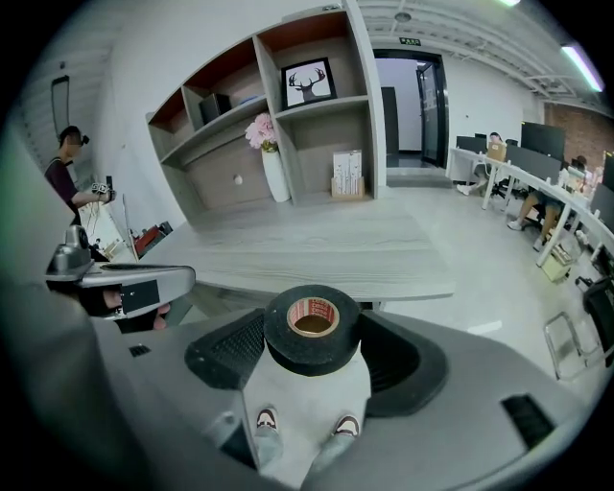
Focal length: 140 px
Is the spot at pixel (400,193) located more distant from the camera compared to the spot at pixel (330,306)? yep
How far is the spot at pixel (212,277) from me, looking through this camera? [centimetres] 24.8 cm
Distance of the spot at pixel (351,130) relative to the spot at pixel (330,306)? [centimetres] 51.7 cm
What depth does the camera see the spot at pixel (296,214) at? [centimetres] 40.6 cm
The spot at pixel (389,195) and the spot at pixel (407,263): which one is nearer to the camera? the spot at pixel (407,263)
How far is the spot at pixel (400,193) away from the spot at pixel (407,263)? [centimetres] 242.6 cm
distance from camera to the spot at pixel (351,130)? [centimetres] 39.6 cm
